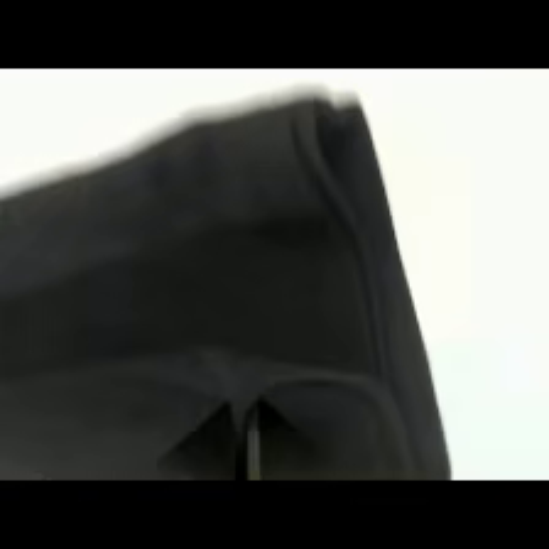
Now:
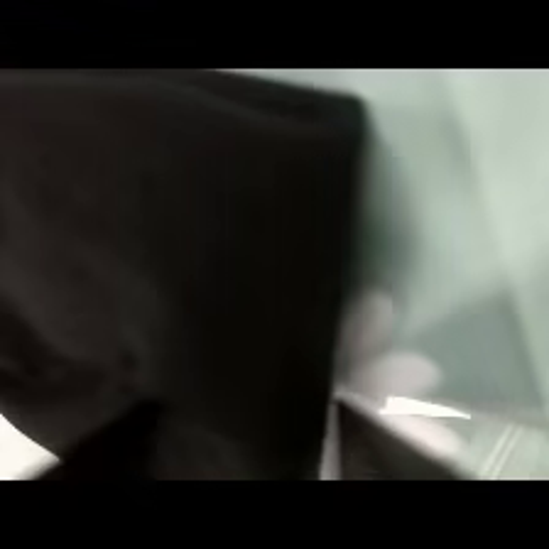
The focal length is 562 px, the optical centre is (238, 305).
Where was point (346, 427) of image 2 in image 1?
on the gripper
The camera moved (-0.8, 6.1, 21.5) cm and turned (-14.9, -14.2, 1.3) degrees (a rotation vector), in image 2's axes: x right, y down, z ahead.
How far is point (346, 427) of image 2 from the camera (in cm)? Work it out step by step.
Same point in image 1: it moves with the camera, so can't triangulate
Estimated depth ≈ 17.3 cm
